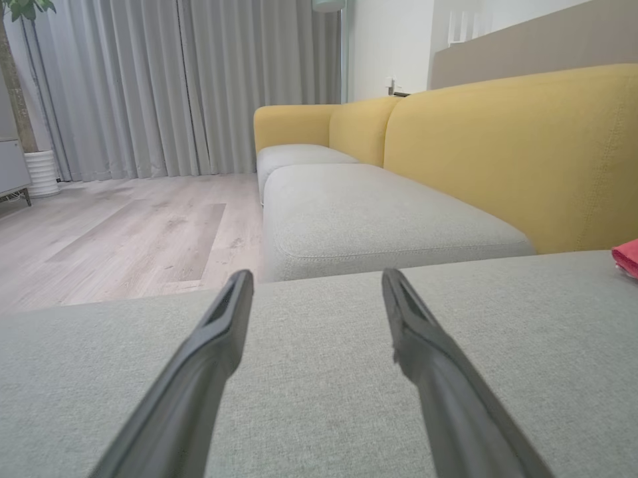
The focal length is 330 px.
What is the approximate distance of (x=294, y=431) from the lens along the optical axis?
0.199 metres

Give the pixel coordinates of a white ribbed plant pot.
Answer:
[42, 172]

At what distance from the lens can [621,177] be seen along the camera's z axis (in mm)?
605

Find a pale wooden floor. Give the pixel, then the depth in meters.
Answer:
[90,232], 1.774 meters

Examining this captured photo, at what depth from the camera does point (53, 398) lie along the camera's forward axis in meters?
0.229

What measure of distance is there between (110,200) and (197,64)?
64.71 inches

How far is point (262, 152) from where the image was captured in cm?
250.8

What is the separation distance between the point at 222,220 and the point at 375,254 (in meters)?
1.507

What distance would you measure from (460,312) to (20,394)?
1.264ft

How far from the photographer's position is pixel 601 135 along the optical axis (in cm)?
60.5

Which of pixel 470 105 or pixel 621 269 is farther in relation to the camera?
pixel 470 105

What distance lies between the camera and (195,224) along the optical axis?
6.125 ft

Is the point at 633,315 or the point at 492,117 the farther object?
the point at 492,117

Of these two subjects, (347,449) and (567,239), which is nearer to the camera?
(347,449)

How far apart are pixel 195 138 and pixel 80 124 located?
43.49 inches

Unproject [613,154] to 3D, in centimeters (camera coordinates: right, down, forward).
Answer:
(55.1, -15.9, 59.8)

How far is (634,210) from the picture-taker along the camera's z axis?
0.631 meters

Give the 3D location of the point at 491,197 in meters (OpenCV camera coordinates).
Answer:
(0.465, -0.112, 0.878)

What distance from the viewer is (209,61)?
320.5 centimetres
